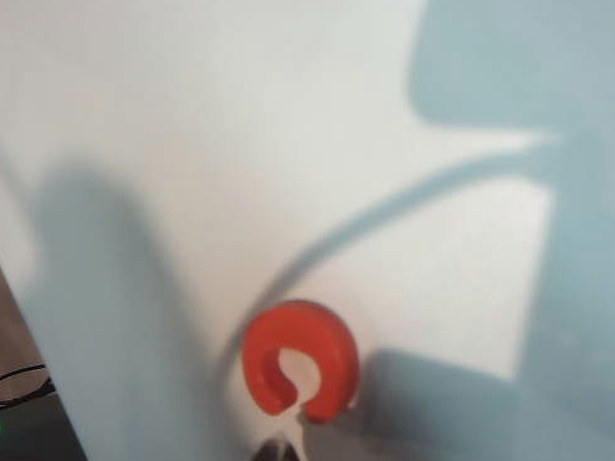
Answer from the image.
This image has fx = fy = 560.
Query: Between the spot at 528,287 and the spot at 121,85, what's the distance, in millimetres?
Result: roughly 98 mm
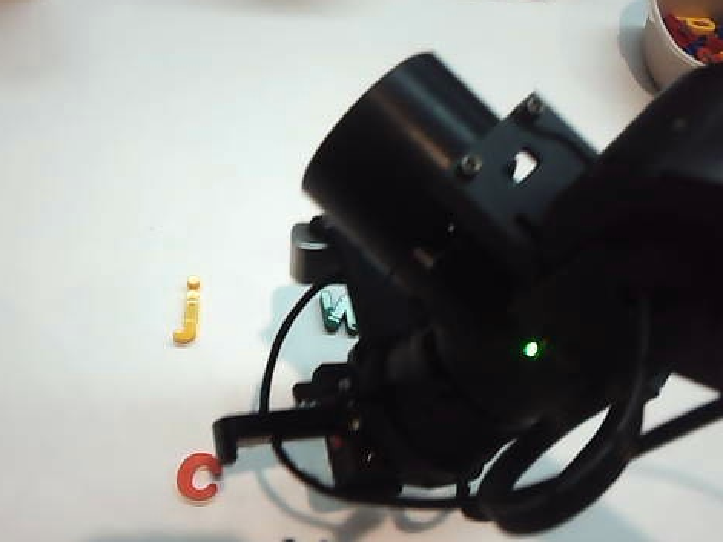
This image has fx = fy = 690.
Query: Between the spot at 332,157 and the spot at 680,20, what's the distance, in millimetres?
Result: roughly 487 mm
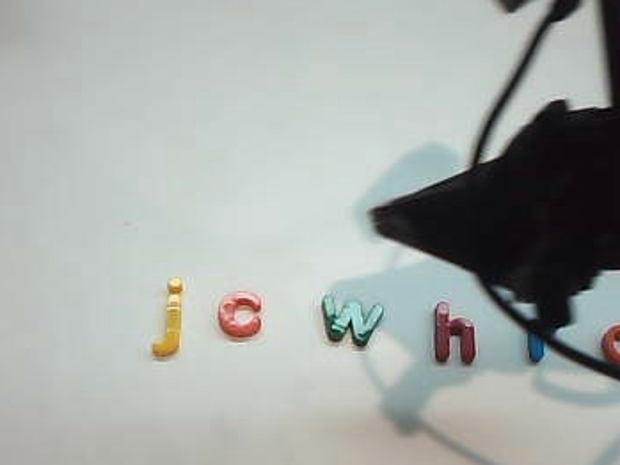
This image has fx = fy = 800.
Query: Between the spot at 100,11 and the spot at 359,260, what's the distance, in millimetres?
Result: roughly 227 mm
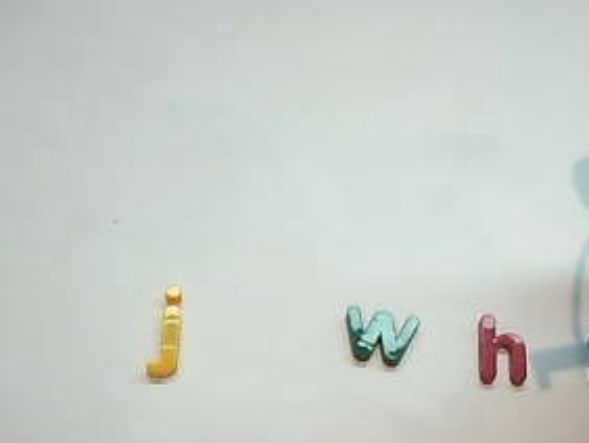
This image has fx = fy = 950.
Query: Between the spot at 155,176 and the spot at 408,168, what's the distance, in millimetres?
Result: roughly 120 mm
